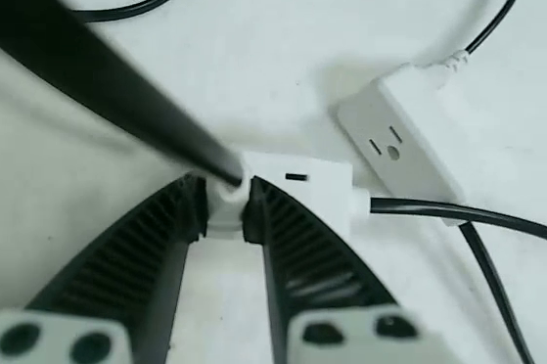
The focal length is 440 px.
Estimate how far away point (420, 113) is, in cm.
14.9
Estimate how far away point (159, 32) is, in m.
0.174
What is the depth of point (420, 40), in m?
0.195
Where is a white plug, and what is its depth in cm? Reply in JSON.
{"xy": [395, 120], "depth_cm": 14.6}
